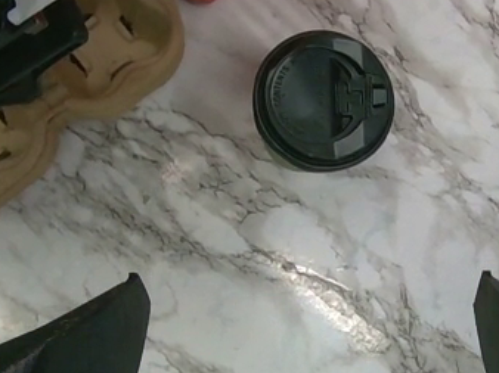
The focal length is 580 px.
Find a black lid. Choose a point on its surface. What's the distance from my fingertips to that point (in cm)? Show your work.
Where the fingertips would meet: at (309, 293), depth ≈ 14.9 cm
Black lid: at (324, 95), depth ≈ 35.7 cm
Forward = object depth - fingertip depth = 35.7 - 14.9 = 20.8 cm
Right of the fingertips ≈ 0.0 cm
Down from the fingertips ≈ -9.4 cm
Straight-line distance = sqrt(forward^2 + right^2 + down^2) = sqrt(20.8^2 + 0.0^2 + (-9.4)^2) = 22.8 cm
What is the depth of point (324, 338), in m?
0.463
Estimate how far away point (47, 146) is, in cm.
37.3
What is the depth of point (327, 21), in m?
0.480
